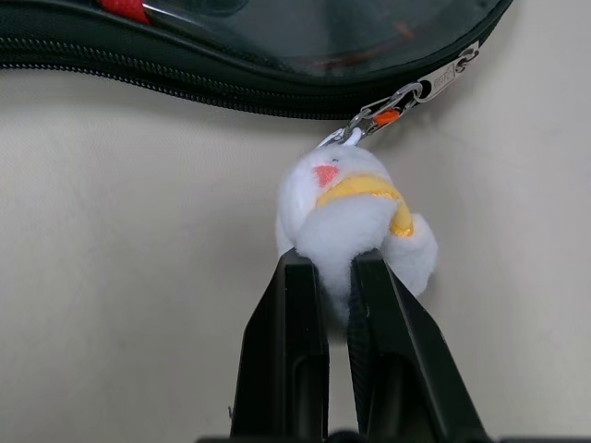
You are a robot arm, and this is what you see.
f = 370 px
The range from the camera to the small white plush charm near (355, 217) is 8.1 cm.
The range offset of the spot at pixel (235, 177) beyond the spot at pixel (353, 167) is 2.1 cm.
From the lens, the spot at pixel (251, 88) is about 10.6 cm away.
The depth of the spot at pixel (51, 300) is 10.3 cm.
The estimated depth of the spot at pixel (138, 242) from the camera is 10.9 cm.
The estimated depth of the spot at pixel (422, 61) from the camera is 11.3 cm.
The distance between the lens and the spot at pixel (163, 127) is 11.2 cm.
